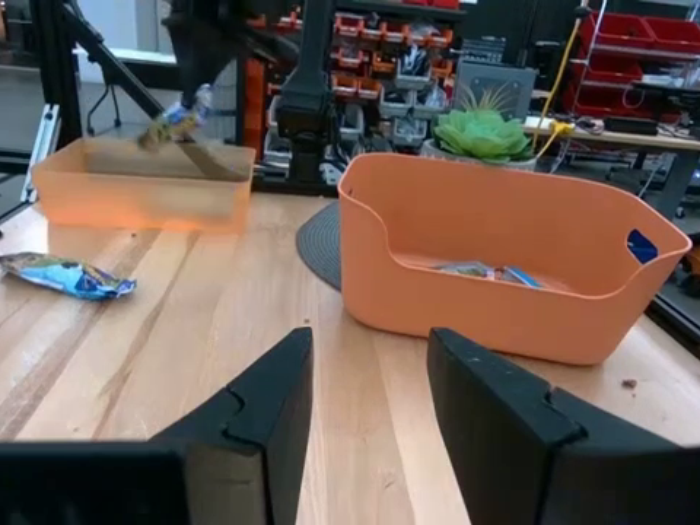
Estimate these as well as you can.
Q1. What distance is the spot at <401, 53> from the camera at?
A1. 221 cm

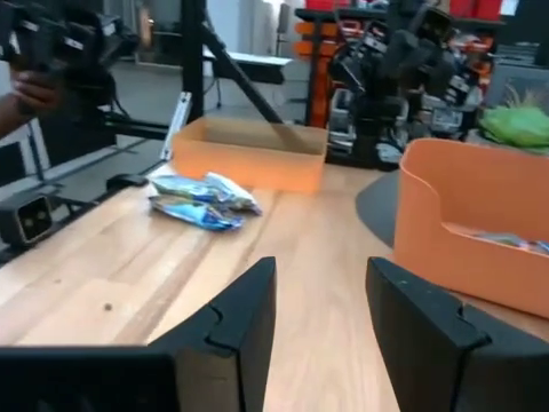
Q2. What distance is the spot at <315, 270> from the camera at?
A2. 40 cm

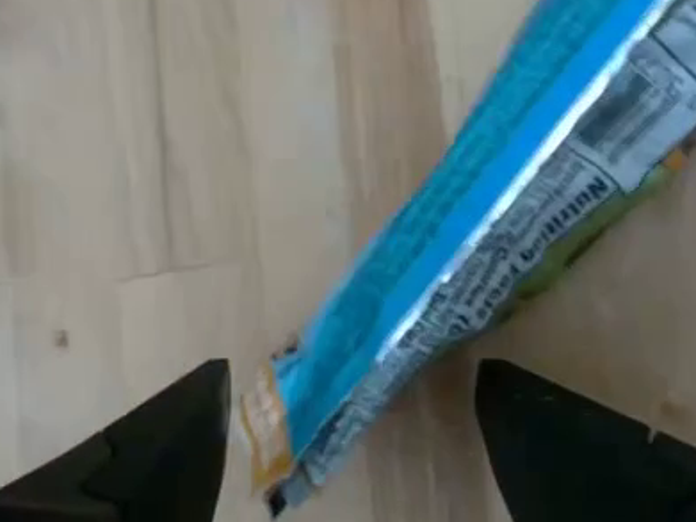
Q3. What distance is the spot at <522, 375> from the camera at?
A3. 10 cm

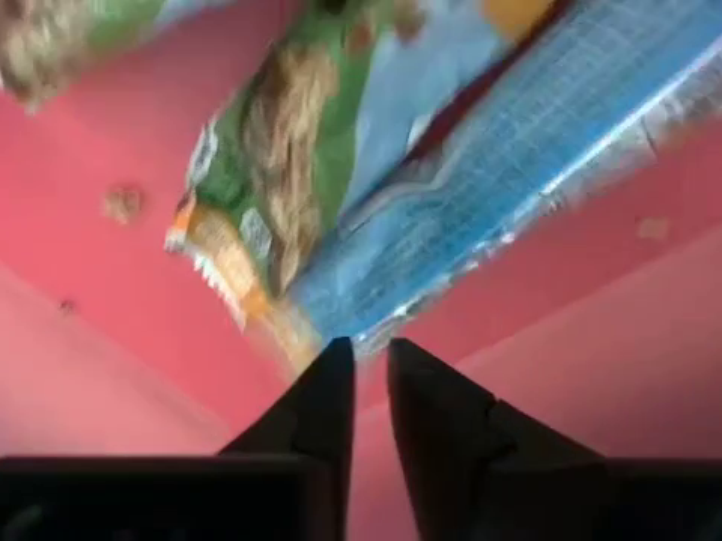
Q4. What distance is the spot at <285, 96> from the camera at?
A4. 10 cm

